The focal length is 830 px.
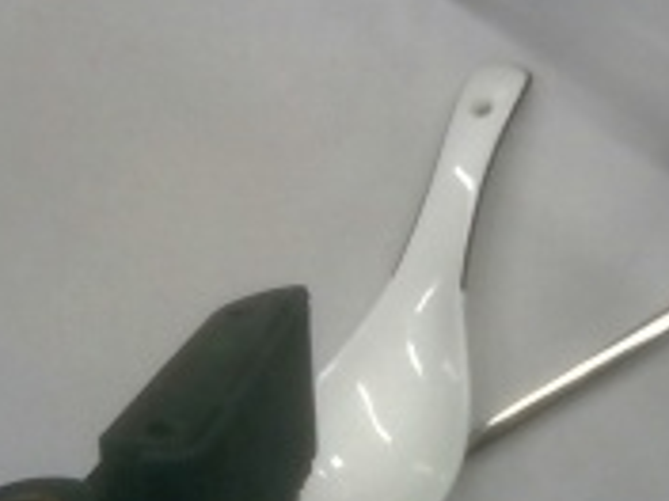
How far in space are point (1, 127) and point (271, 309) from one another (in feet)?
0.616

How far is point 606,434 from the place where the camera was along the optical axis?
187mm

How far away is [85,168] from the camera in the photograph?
24.5cm

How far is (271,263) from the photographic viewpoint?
0.222 metres

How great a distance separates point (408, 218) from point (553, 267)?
0.132 ft

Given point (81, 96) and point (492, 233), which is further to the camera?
point (81, 96)

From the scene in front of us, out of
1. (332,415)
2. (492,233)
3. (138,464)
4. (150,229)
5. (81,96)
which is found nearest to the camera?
(138,464)

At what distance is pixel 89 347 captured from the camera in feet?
0.736

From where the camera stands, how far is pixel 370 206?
22.2 centimetres

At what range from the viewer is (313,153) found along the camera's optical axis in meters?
0.231

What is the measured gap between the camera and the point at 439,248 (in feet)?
0.656

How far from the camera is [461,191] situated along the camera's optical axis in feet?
0.678

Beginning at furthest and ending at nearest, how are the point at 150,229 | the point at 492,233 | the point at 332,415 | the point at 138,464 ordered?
the point at 150,229 > the point at 492,233 > the point at 332,415 > the point at 138,464

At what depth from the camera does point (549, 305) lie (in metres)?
0.201

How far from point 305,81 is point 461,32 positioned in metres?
0.046

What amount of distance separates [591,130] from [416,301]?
0.069 m

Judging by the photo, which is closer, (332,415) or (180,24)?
(332,415)

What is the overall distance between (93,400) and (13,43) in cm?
11.4

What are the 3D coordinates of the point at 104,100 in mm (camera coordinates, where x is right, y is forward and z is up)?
(-63, 252, 42)

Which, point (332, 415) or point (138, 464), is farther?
point (332, 415)

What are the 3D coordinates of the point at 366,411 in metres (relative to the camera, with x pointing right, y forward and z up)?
(0.008, 0.189, -0.037)

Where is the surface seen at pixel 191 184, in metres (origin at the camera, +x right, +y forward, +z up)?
(-0.037, 0.236, 0.018)

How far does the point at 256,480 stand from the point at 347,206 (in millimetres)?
147
